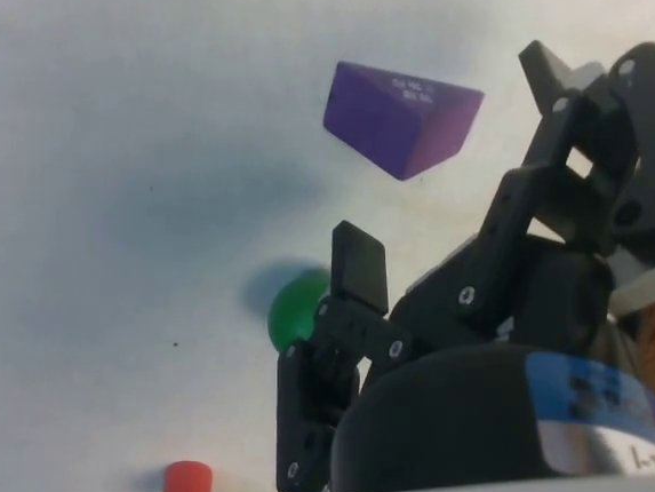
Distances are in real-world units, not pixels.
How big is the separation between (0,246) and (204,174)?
0.101m

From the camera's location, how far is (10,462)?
0.424 metres

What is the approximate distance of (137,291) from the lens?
33.4cm

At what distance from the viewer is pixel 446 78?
0.266m

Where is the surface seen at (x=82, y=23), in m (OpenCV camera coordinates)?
(-0.086, -0.078, 0.249)

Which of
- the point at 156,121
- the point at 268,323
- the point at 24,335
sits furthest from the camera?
the point at 24,335

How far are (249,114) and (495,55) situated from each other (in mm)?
96

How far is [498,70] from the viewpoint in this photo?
26.5 centimetres

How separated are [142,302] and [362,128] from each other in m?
0.148

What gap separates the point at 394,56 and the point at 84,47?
0.113 meters

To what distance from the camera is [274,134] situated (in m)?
0.280

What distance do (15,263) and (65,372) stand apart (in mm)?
77

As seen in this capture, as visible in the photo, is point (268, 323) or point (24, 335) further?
point (24, 335)

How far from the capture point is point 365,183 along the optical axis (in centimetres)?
29.7

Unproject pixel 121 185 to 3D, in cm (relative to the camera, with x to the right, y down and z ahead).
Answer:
(-8.6, -2.5, 29.5)

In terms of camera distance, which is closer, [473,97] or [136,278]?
[473,97]

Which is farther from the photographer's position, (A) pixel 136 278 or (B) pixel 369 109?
(A) pixel 136 278

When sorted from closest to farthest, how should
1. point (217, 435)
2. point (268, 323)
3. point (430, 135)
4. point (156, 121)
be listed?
point (430, 135) → point (156, 121) → point (268, 323) → point (217, 435)

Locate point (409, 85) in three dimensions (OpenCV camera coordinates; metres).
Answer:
(0.031, -0.060, 0.258)

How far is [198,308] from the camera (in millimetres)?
343

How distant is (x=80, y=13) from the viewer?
246 millimetres

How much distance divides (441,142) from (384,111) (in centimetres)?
2.8

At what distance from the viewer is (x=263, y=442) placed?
0.418m
